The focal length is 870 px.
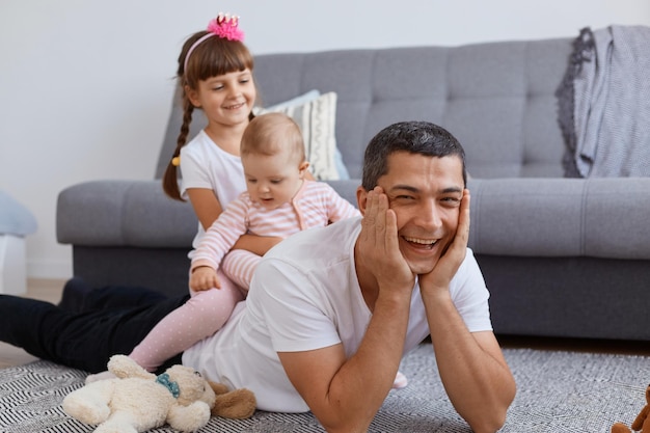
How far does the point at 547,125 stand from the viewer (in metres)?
3.14

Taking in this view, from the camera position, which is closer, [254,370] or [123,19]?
[254,370]

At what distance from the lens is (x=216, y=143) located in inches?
86.7

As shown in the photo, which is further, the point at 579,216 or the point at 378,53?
the point at 378,53

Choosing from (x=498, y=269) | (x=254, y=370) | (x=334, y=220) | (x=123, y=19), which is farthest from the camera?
(x=123, y=19)

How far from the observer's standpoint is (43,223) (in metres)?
4.46

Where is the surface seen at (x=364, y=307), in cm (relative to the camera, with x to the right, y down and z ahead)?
(7, 16, 152)

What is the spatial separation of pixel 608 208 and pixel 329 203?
787 mm

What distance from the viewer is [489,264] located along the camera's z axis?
2516 mm

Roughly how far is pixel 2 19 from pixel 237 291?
3.14 meters

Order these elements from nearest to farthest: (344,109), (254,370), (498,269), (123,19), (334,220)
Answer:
1. (254,370)
2. (334,220)
3. (498,269)
4. (344,109)
5. (123,19)

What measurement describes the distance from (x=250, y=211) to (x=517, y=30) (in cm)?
204

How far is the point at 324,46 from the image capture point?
3.93 m

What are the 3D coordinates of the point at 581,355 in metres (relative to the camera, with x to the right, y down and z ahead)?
(0.70, 0.38, 2.38)

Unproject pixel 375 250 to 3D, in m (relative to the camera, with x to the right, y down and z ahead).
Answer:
(0.08, 0.06, 1.40)

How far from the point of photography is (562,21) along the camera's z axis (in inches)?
141

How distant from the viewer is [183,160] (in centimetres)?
218

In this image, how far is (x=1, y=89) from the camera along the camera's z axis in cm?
452

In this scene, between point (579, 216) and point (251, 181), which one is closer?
point (251, 181)

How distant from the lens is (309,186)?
208 cm

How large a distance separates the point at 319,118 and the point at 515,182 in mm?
967

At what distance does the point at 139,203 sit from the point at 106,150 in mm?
1597

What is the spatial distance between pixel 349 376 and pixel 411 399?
1.70 ft
